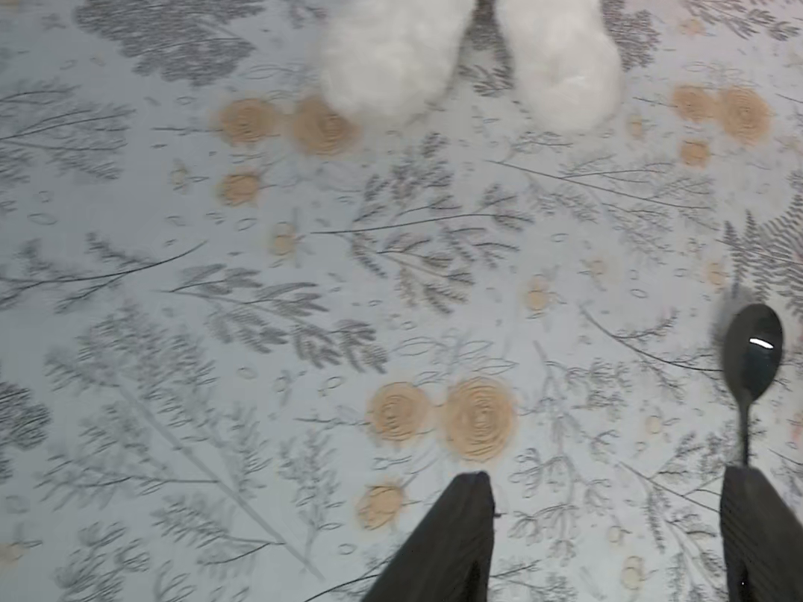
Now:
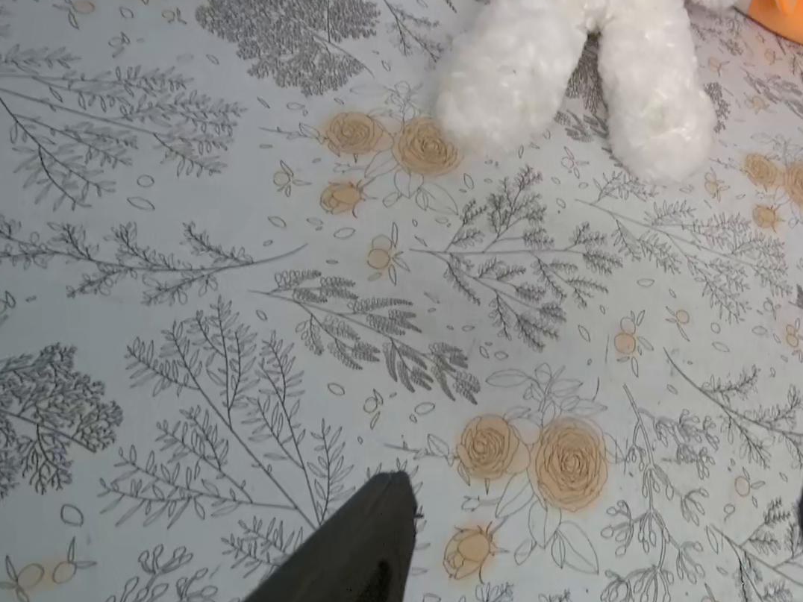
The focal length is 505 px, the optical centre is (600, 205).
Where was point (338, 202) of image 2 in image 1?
[237, 194]
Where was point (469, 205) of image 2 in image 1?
[371, 180]
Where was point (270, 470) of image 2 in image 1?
[190, 451]
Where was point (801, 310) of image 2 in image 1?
[728, 247]
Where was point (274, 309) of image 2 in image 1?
[181, 305]
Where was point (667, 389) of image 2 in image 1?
[580, 340]
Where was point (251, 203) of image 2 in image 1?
[150, 205]
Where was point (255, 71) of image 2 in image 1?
[141, 69]
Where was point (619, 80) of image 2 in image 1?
[512, 31]
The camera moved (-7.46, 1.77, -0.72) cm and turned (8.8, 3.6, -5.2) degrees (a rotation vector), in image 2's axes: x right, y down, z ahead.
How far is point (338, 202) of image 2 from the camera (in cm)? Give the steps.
In image 1: (237, 194)
Lens distortion: small
Corrected for the turn = (237, 194) rotated by (-8.8, -3.6, 5.2) degrees = (184, 237)
Parallax in x = 184 − 338 = -154 px
Pixels from centre = 184 − 600 = -416 px
Depth = (focal length × move right − pixels from centre × move ahead) ÷ parallax = (505 × (-7.46) − (-416) × (-0.72)) ÷ (-154) = (-3767.3 − 299.52) ÷ (-154) = -4066.82 ÷ (-154) = 26.4 cm
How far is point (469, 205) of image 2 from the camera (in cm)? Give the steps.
In image 1: (371, 180)
Lens distortion: small
Corrected for the turn = (371, 180) rotated by (-8.8, -3.6, 5.2) degrees = (331, 235)
Parallax in x = 331 − 469 = -138 px
Pixels from centre = 331 − 600 = -269 px
Depth = (focal length × move right − pixels from centre × move ahead) ÷ parallax = (505 × (-7.46) − (-269) × (-0.72)) ÷ (-138) = (-3767.3 − 193.68) ÷ (-138) = -3960.98 ÷ (-138) = 28.7 cm
